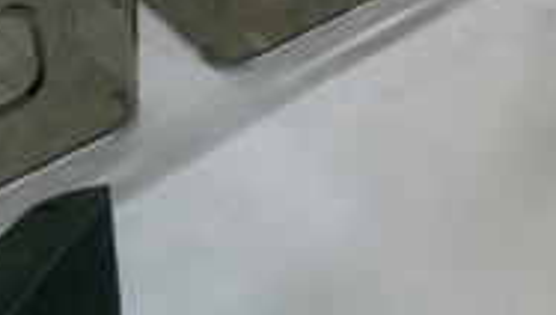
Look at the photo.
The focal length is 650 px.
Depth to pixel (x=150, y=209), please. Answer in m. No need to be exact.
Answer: The estimated depth of pixel (x=150, y=209) from the camera is 0.19 metres.
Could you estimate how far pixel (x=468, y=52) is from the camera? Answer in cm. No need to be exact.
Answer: Along the camera's viewing axis, pixel (x=468, y=52) is 27 centimetres out.
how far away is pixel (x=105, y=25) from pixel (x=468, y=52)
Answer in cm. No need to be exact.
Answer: In the real scene, pixel (x=468, y=52) and pixel (x=105, y=25) are separated by 16 centimetres, point to point.
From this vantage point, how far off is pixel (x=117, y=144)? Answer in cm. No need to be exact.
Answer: Relative to the camera, pixel (x=117, y=144) sits at a depth of 21 centimetres.
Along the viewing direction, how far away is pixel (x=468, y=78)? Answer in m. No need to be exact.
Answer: In this image, the depth of pixel (x=468, y=78) is roughly 0.26 metres.
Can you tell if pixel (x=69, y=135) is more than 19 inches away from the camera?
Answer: Nope.
